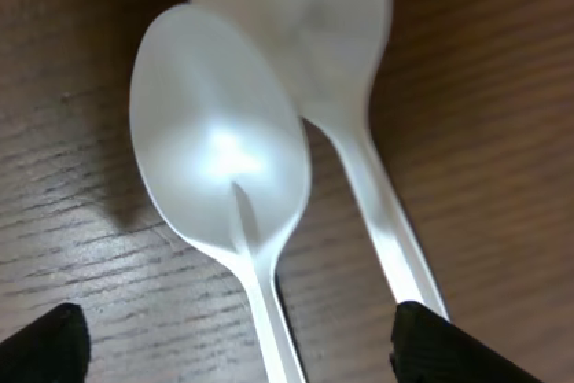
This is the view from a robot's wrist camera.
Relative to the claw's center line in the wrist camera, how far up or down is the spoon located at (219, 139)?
To line the gripper up with the spoon located at (219, 139) in its own frame, it must move 0.038 metres up.
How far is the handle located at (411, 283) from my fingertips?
Measured from the fingertips, the handle located at (411, 283) is 0.060 metres away.
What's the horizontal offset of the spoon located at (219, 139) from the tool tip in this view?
Seen from the wrist camera, the spoon located at (219, 139) is offset from the fingertips by 0.003 metres to the left.
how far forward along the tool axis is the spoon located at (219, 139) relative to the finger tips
The spoon located at (219, 139) lies ahead of the gripper tips, along the gripper axis, by 0.021 metres.
